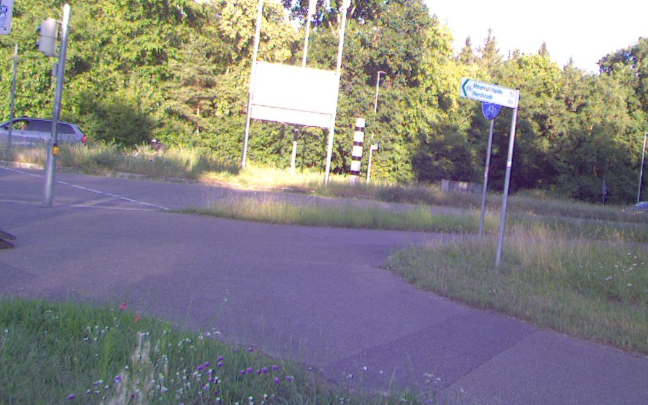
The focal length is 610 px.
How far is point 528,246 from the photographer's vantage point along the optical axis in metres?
9.48

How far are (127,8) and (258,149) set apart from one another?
657 inches

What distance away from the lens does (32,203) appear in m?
12.6

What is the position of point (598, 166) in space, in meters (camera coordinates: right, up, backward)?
(30.99, 3.87, -65.27)

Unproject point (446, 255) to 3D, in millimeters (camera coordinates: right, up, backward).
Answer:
(2017, -833, -9848)

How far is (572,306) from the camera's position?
21.8ft

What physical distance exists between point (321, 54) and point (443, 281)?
4013 centimetres

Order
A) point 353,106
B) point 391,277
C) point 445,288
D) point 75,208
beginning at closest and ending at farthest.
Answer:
point 445,288, point 391,277, point 75,208, point 353,106

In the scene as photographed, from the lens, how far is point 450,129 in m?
61.1

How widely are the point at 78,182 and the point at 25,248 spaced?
10.1 m

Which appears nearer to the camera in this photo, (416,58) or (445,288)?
(445,288)

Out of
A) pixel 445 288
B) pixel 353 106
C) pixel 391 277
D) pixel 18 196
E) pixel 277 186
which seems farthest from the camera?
pixel 353 106

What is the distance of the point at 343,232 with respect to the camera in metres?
12.5

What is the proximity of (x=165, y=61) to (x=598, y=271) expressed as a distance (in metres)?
47.7

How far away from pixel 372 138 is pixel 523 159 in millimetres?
23035

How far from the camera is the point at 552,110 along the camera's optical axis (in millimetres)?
61453

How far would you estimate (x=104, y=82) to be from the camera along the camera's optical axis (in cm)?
4522

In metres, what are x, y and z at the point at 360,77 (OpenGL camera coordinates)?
(2.93, 9.38, -47.45)

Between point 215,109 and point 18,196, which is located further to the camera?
point 215,109

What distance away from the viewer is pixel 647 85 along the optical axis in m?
65.8

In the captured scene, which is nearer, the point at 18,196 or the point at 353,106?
the point at 18,196

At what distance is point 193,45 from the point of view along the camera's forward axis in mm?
46340

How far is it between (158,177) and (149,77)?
26420 millimetres
